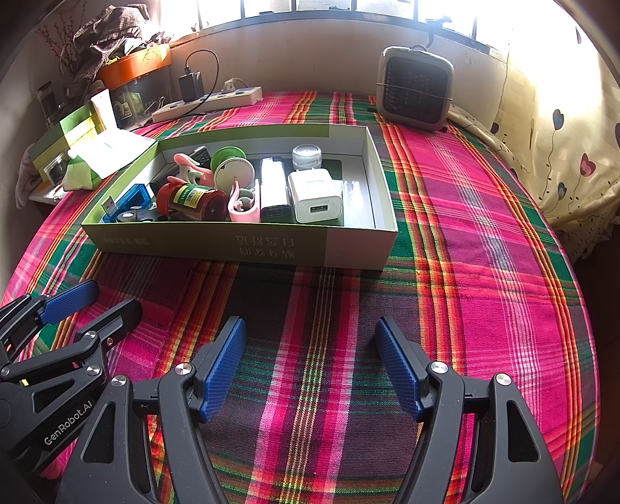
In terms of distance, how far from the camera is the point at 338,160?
22.5 centimetres

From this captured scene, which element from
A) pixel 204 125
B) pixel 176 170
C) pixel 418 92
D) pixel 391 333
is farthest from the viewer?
pixel 204 125

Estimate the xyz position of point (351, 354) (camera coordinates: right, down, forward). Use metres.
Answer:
(0.022, 0.049, 0.116)

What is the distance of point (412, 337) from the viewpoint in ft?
0.39

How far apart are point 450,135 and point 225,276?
16.14 inches

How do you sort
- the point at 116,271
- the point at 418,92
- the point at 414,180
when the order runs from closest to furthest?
the point at 116,271 → the point at 414,180 → the point at 418,92

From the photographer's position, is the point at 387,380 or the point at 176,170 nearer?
the point at 387,380

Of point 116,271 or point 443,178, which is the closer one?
point 116,271

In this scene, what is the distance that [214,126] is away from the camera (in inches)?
11.92

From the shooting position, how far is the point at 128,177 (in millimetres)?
184

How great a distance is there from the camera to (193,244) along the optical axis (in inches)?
5.43

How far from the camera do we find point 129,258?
0.509 feet

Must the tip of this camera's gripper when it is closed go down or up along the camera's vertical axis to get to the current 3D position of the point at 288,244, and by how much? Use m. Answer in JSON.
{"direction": "up", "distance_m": 0.045}

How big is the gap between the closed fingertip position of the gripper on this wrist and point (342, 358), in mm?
26

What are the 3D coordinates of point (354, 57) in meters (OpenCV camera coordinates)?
(0.105, -0.463, 0.392)

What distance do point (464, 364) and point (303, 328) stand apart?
0.318ft

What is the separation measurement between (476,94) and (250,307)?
0.64m

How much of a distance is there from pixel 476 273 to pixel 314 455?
0.512 feet

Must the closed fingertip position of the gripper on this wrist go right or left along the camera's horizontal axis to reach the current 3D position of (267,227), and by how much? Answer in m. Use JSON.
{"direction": "left", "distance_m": 0.022}

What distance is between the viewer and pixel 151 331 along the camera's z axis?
0.394 ft

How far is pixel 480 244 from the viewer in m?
0.16

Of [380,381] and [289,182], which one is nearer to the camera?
[380,381]

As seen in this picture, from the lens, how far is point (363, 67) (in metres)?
0.40

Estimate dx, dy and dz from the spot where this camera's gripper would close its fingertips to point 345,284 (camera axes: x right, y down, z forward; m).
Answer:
(0.021, -0.022, 0.012)

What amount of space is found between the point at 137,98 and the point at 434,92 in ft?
2.31

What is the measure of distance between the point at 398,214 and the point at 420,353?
125 millimetres

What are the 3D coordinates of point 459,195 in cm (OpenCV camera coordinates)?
(15.4, -6.6, 20.1)
